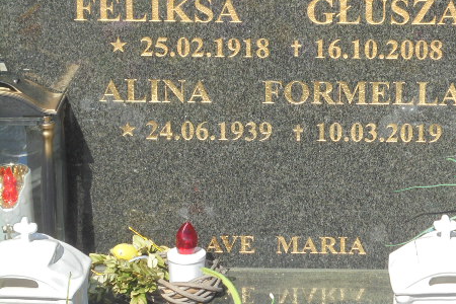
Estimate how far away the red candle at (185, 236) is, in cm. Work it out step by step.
Endpoints: (186, 221), (186, 254)
Actual size ≈ 4.8 cm
Size in the image = 254 - 221 = 33 px
Focal length ≈ 1550 px
Depth = focal length * actual size / size in the image = 1550 * 4.8 / 33 = 225.5 cm
